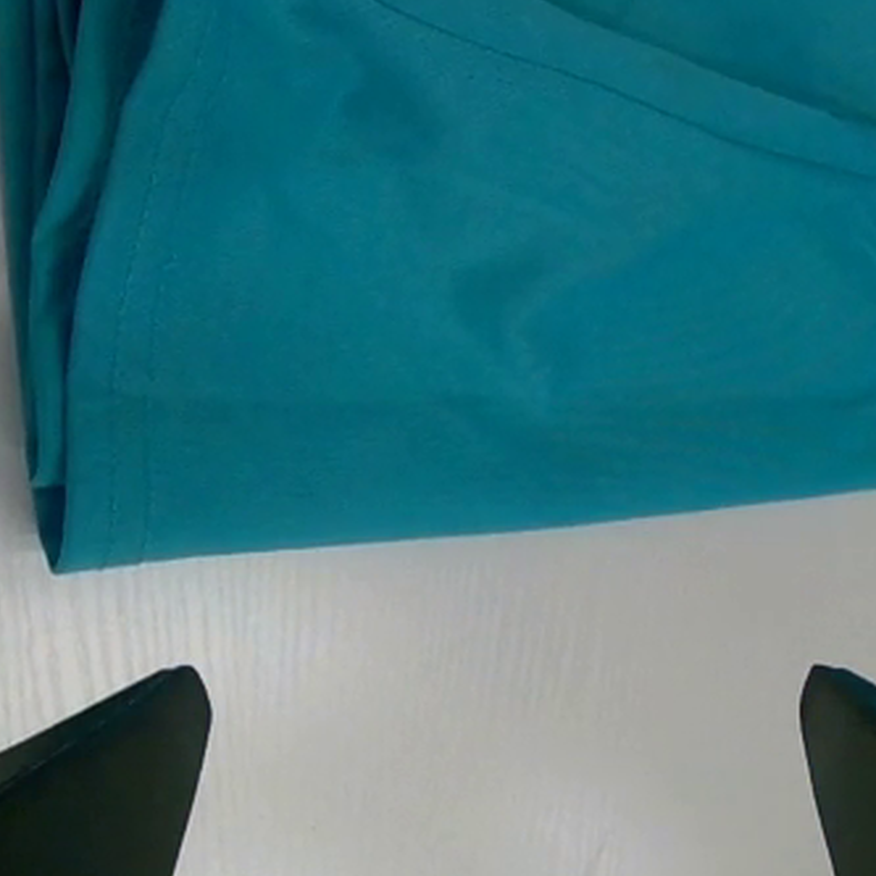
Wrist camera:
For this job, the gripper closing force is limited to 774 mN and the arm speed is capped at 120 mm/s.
Input: Looking at the image, is the teal t-shirt at (585, 264) situated on the gripper's left or right?
Output: Right
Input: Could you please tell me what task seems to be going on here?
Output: Folding or handling fabric
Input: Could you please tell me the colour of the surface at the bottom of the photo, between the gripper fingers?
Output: Pale grey or off-white
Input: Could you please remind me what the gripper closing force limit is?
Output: The gripper closing force is limited to 774 mN.
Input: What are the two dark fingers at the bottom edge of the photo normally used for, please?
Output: Gripping objects
Input: Looking down the gripper's axis, how far ahead of the tips is the teal t-shirt at (585, 264)? In millimeters, please.
Output: Around 147 millimeters
